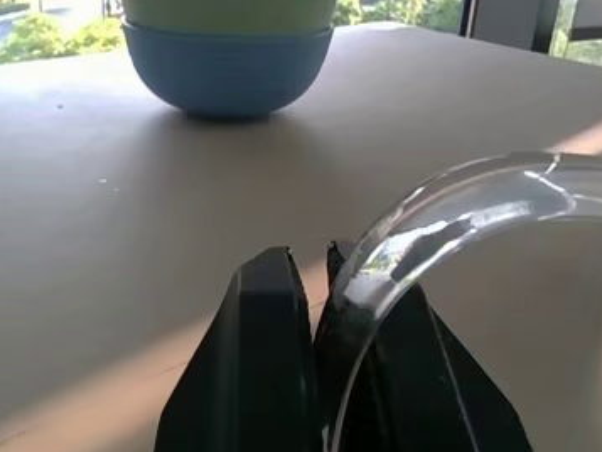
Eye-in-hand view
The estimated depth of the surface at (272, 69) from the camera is 35.3 centimeters.
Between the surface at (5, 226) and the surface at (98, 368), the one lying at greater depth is the surface at (5, 226).
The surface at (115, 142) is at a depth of 32.3 centimeters.
